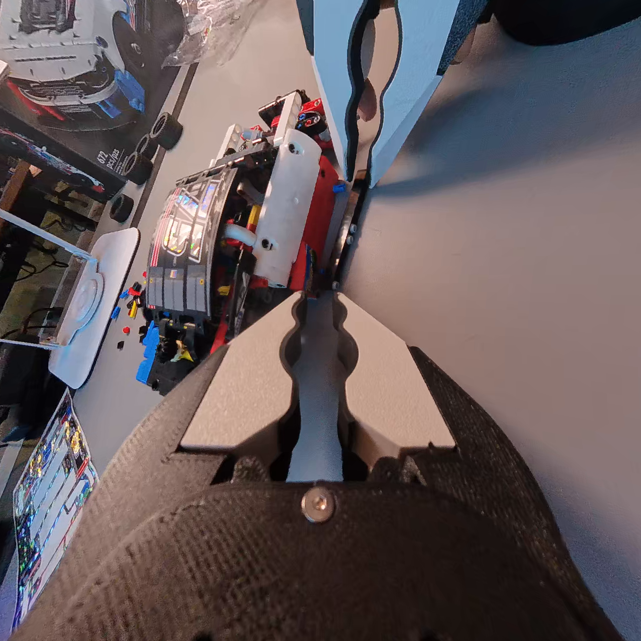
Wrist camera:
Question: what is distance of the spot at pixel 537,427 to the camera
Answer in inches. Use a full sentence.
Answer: Looking through the camera, the spot at pixel 537,427 is about 4.2 inches away.

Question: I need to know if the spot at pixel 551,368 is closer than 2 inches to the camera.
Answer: No.

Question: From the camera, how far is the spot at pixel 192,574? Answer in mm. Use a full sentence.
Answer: The spot at pixel 192,574 is at a depth of 42 millimetres.

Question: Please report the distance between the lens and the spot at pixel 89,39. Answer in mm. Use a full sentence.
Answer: The spot at pixel 89,39 sits 380 millimetres from the camera.

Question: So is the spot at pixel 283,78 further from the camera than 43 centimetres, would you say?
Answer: No.

